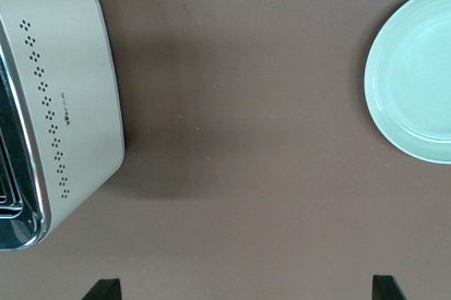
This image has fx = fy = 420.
**Question:** If this photo were rotated 180 degrees, would the toaster at (x=26, y=30) end up right of centre?
**Answer:** Yes.

**Question:** Relative to the gripper in the camera image, which side does the toaster at (x=26, y=30) occupy, right or left?
**Answer:** Left.

